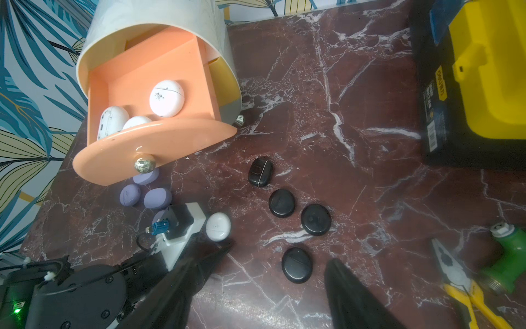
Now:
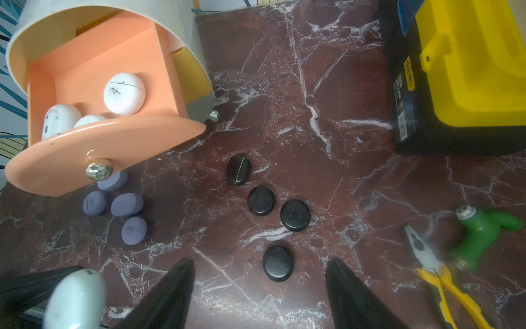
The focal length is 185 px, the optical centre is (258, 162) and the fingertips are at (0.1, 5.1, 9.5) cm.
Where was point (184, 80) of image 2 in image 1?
[217, 86]
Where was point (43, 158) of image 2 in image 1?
[104, 151]
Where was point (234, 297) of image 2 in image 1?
[252, 294]
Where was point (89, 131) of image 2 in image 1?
[142, 130]
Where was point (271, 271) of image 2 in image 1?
[289, 272]
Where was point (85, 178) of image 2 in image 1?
[133, 170]
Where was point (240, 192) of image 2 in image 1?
[261, 193]
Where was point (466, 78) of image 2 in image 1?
[503, 89]
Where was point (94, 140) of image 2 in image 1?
[144, 138]
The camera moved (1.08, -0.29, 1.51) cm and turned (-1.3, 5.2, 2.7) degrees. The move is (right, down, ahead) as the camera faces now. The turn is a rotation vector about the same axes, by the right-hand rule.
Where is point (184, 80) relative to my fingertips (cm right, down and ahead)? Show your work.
Same point in image 1: (217, 86)
Lens distortion: small
Without the rotation = (217, 86) rotated by (1.3, -5.2, -2.7) degrees = (195, 82)
Shift in x = 195 − 184 = 11 px
Pixels from centre = 195 − 258 = -63 px
Depth = (focal length × move right − pixels from centre × move ahead) ÷ shift = (185 × 1.08 − (-63) × 1.51) ÷ 11 = (199.8 − (-95.13)) ÷ 11 = 294.93 ÷ 11 = 26.8 cm
Right of the camera ≈ -10.7 cm
Down from the camera ≈ -11.1 cm
From the fingertips = (right, down, depth) − fingertips = (-10.7, -11.1, 26.8) − (0.1, 5.1, 9.5) = (-10.8, -16.2, 17.3) cm
Is that point where the fingertips would close? no
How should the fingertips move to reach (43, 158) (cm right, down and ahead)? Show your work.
Same point in image 1: (104, 151)
Lens distortion: small
Without the rotation = (104, 151) rotated by (1.3, -5.2, -2.7) degrees = (72, 154)
Shift in x = 72 − 43 = 29 px
Pixels from centre = 72 − 258 = -186 px
Depth = (focal length × move right − pixels from centre × move ahead) ÷ shift = (185 × 1.08 − (-186) × 1.51) ÷ 29 = (199.8 − (-280.86)) ÷ 29 = 480.66 ÷ 29 = 16.6 cm
Right of the camera = (x − centre x) × depth ÷ focal length = (43 − 258) × 16.6 ÷ 185 = -19.3 cm
Down from the camera = (y − centre y) × depth ÷ focal length = (158 − 162) × 16.6 ÷ 185 = -0.4 cm
From the fingertips = (right, down, depth) − fingertips = (-19.3, -0.4, 16.6) − (0.1, 5.1, 9.5) = (-19.4, -5.5, 7.1) cm
Is that point where the fingertips would close? no
